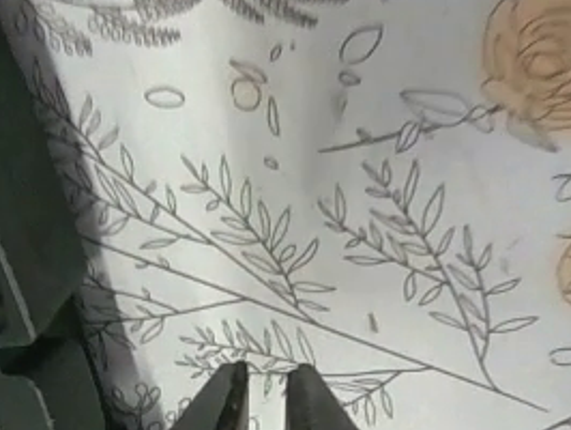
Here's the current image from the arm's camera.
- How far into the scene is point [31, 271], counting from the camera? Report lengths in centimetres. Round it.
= 16
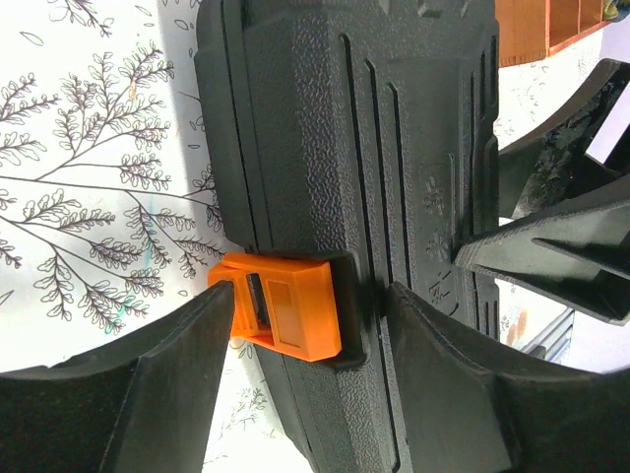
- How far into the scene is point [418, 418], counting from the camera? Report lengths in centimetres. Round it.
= 10
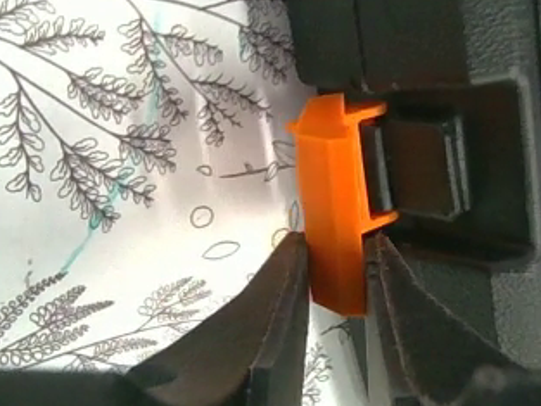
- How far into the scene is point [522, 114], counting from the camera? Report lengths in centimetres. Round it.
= 14
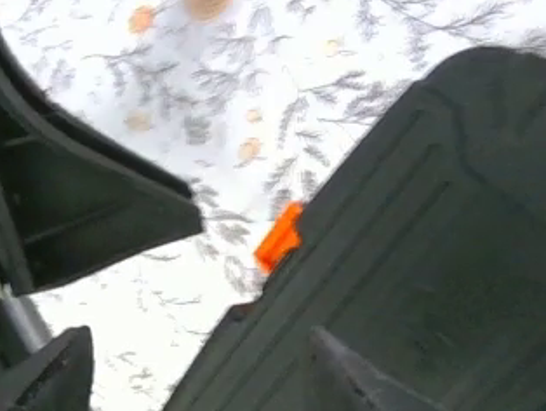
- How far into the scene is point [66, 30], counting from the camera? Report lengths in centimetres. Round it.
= 47
